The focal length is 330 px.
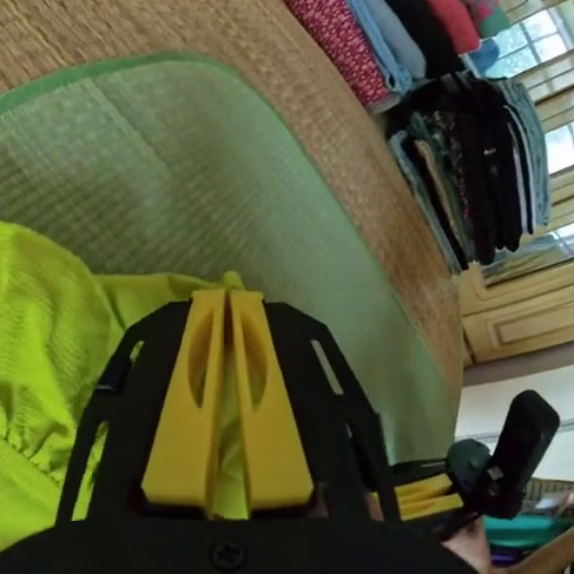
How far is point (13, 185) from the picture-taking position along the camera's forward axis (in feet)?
0.385

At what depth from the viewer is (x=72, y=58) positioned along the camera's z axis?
156mm

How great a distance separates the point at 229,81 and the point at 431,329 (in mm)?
454

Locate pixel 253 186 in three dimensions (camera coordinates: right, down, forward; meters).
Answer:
(-0.025, -0.080, 0.258)

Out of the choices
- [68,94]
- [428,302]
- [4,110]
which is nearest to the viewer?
[4,110]

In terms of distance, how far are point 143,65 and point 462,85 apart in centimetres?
75.2

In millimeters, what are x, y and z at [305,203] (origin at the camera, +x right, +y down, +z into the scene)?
(19, -80, 315)

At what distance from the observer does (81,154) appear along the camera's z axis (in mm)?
150

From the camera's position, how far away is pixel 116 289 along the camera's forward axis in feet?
0.425

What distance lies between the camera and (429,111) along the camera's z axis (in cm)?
63.6

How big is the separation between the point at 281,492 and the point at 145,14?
35.8 cm

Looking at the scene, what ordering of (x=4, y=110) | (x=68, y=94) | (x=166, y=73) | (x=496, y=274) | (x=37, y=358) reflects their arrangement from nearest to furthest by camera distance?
(x=37, y=358) < (x=4, y=110) < (x=68, y=94) < (x=166, y=73) < (x=496, y=274)

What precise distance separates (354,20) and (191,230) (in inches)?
24.51

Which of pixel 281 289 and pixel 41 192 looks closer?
pixel 41 192

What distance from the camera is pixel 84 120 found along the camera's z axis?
0.507ft

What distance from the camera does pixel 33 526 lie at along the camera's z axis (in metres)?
0.079

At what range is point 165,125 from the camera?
203 millimetres

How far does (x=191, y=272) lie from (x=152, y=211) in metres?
0.043

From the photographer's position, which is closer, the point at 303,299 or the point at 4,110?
the point at 4,110

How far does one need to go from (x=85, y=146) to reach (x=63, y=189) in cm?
3.2

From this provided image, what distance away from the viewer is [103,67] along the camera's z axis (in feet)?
0.570

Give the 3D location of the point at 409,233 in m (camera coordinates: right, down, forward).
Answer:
(0.218, -0.094, 0.571)

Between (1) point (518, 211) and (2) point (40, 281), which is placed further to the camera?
(1) point (518, 211)
